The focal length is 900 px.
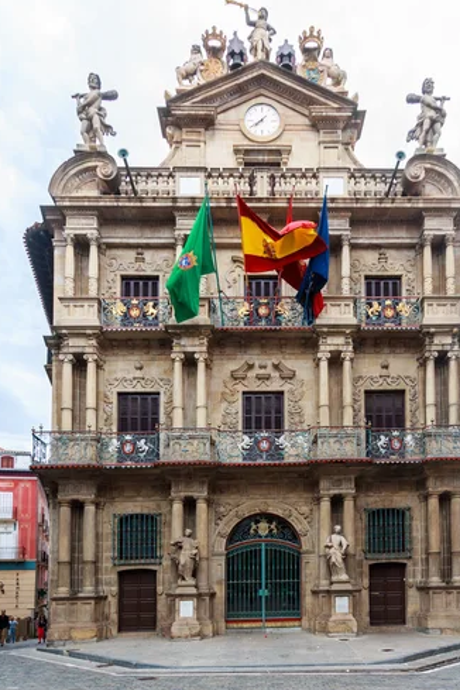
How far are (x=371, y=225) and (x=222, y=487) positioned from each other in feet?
31.5

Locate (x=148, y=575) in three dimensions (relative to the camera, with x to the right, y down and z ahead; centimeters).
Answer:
(-244, 692, 2734)

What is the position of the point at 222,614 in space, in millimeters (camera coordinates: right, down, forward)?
(-227, 7960, 26803)

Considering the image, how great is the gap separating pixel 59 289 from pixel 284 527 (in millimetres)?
10042

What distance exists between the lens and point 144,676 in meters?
19.4

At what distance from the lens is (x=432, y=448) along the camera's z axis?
87.1 feet

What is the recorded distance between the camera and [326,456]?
2630 centimetres

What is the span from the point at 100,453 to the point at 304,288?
781 cm

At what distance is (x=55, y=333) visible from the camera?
90.6 feet

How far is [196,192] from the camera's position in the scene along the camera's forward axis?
93.9 ft

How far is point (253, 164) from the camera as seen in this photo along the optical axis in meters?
29.9

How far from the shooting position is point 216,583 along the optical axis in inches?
1063

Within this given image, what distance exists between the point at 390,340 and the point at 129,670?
43.3 feet

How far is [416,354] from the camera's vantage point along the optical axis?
1121 inches

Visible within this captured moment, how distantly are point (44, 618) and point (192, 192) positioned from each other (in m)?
18.0

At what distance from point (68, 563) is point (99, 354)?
626 cm

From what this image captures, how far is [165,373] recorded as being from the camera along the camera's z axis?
28354 mm

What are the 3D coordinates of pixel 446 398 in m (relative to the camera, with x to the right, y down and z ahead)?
(6.68, 1.65, 27.78)
